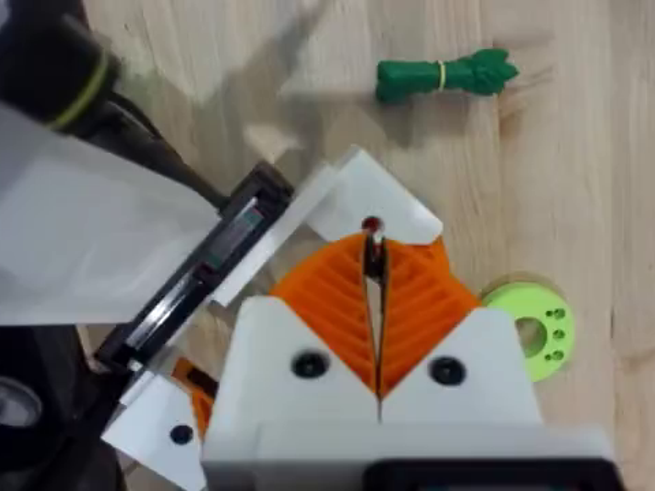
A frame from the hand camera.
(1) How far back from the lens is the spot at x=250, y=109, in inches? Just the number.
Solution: 14.8
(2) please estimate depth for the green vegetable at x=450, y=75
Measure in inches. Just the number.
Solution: 13.7
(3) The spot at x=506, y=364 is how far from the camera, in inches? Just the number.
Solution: 5.4
